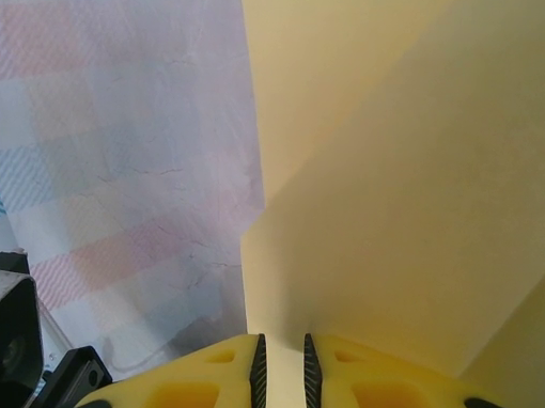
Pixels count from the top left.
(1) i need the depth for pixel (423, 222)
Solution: around 7.4 cm
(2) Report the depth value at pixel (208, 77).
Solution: around 10.8 cm
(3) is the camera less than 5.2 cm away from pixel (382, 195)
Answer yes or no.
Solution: no
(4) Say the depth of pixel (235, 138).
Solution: around 10.8 cm
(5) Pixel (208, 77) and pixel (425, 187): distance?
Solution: around 6.3 cm
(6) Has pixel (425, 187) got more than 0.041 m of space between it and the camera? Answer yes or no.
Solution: yes
